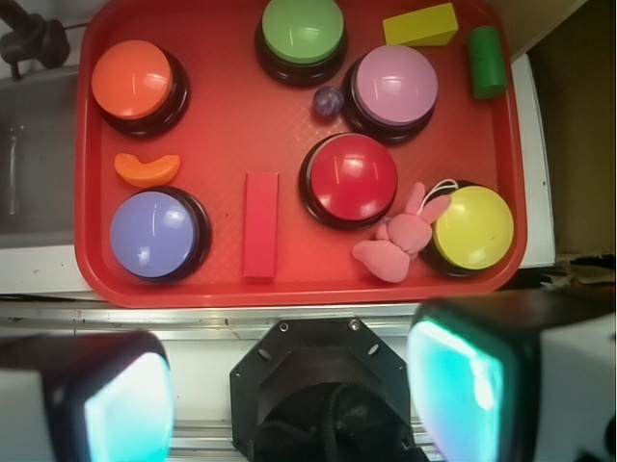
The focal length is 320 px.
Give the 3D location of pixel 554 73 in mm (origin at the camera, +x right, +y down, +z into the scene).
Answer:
(267, -165, 293)

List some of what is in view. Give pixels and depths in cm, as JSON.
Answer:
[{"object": "orange button", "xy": [133, 80], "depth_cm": 26.1}, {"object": "yellow button", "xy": [472, 225], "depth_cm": 26.0}, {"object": "green button", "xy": [303, 31], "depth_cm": 25.9}, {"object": "pink button", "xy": [397, 87], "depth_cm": 25.8}, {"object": "small purple ball", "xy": [327, 100], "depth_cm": 26.6}, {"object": "long red block", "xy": [261, 225], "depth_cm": 27.7}]

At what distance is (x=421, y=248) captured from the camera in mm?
266

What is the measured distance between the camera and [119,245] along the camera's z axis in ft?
0.839

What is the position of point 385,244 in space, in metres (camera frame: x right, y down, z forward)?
(0.078, 0.008, 0.269)

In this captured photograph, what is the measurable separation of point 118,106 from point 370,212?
0.762 ft

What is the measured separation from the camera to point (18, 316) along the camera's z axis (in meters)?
0.281

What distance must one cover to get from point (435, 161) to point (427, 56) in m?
0.106

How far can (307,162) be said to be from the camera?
275mm

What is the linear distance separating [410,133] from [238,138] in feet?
0.512

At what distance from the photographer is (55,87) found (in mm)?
293

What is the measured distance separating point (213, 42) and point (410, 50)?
7.15 inches

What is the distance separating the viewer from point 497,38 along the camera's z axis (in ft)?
0.909

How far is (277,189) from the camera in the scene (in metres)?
0.279

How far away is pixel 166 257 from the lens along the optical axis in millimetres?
257
